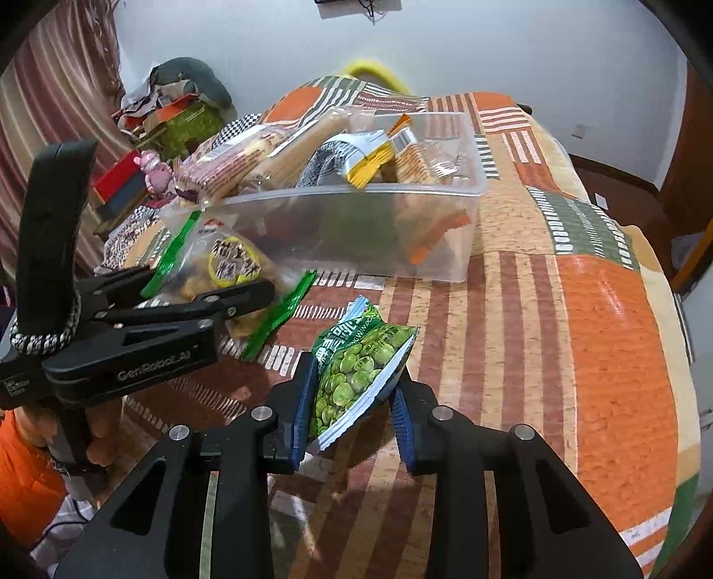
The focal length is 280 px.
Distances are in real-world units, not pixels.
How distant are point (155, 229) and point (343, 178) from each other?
17.31 inches

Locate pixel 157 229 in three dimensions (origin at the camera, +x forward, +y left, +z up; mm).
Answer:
(395, 339, 119)

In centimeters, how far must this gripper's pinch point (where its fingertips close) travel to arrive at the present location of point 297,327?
5.7

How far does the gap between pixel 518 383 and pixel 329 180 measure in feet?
0.498

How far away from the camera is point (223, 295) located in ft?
0.450

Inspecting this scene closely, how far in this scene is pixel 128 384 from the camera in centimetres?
7.5

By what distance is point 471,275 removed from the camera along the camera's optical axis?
0.544 ft

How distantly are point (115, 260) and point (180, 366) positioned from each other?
85.8cm

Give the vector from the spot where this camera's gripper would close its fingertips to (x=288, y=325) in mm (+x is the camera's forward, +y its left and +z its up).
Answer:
(46, 40, 17)

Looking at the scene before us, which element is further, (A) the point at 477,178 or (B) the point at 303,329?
(B) the point at 303,329

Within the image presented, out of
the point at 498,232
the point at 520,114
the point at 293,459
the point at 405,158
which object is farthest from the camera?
the point at 520,114

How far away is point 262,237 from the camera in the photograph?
0.612 ft

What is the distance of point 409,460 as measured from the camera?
65mm

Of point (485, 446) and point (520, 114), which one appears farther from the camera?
point (520, 114)

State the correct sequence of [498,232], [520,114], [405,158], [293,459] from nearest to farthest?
[293,459]
[405,158]
[498,232]
[520,114]

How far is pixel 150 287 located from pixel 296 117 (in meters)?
0.618

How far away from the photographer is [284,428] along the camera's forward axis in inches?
2.88

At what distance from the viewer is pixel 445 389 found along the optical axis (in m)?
0.129

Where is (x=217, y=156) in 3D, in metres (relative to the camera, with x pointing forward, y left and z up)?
(0.170, 0.098, 0.104)

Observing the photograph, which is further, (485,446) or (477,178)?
(477,178)

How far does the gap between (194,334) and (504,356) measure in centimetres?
15.0

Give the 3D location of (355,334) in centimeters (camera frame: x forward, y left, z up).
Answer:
(11.7, -0.3, -1.6)

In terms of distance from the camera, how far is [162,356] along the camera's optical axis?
0.086 m

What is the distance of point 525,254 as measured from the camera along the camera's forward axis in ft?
0.527

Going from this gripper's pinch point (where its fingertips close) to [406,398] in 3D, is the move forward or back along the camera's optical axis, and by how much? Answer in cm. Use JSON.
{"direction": "back", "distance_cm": 4.3}

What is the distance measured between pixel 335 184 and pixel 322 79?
792 mm

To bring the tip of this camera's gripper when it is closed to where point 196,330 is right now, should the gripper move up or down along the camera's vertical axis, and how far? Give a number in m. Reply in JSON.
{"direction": "up", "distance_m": 0.023}
